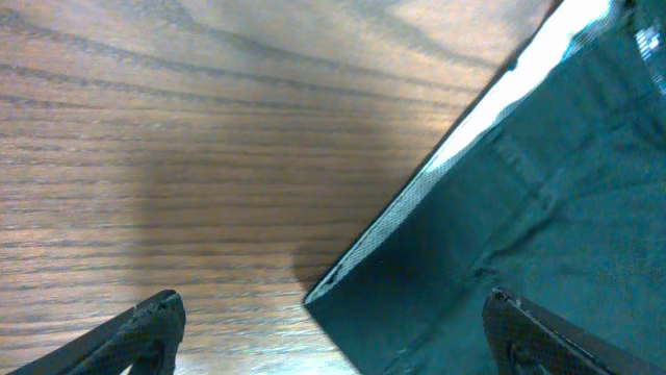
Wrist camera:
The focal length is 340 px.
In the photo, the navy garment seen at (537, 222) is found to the right of the gripper.
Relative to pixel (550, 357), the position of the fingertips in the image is higher.
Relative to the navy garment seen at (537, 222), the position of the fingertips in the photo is lower.
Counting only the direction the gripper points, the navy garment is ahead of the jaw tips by 3 inches.
